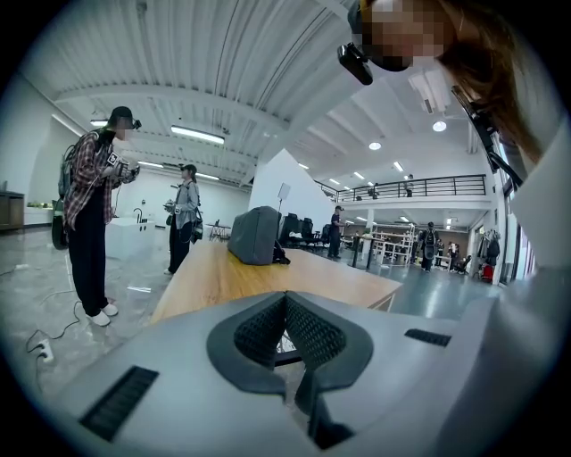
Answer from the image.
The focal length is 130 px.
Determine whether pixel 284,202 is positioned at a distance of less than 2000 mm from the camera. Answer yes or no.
No.

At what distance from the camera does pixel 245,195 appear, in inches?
Around 198.9 in.

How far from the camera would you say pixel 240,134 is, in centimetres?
Roughly 274.8 cm from the viewpoint.

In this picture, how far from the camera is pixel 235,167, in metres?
That's 4.464 m.

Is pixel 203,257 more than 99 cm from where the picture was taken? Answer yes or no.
No.

